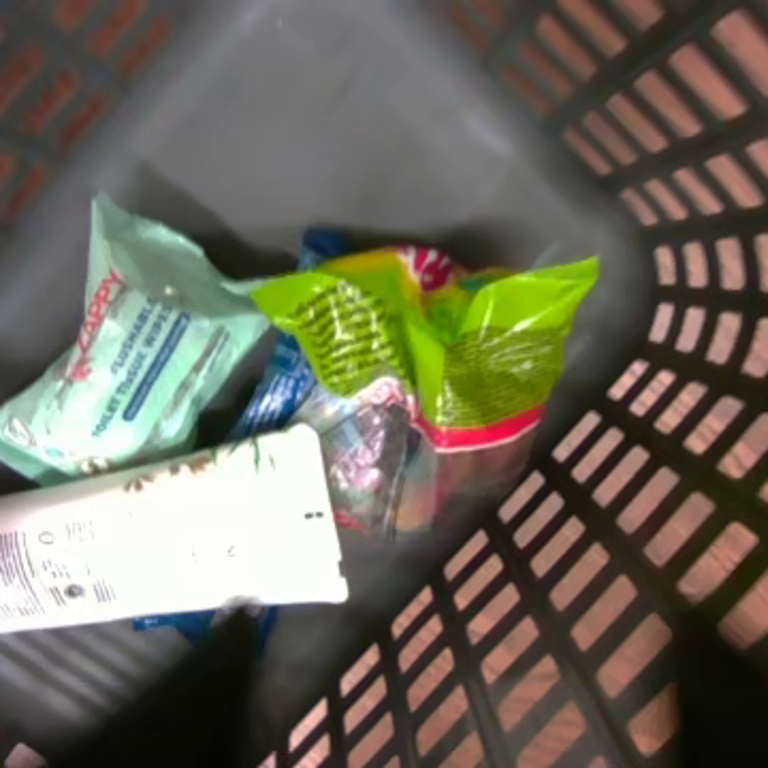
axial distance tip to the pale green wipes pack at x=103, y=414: 6.7 in
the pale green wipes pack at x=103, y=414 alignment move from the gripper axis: 5.5 in to the left, 2.3 in down
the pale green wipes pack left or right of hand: left
